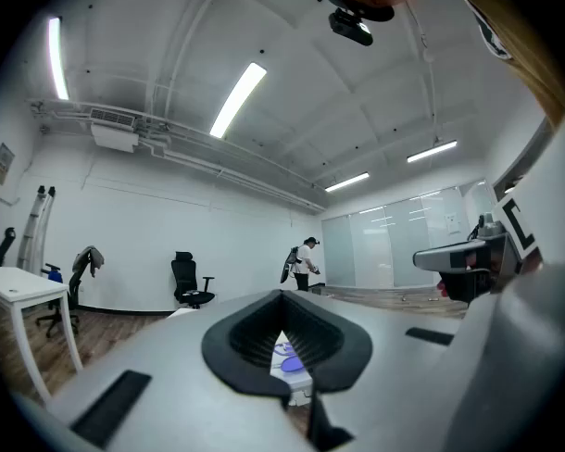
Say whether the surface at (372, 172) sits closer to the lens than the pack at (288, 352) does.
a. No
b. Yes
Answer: a
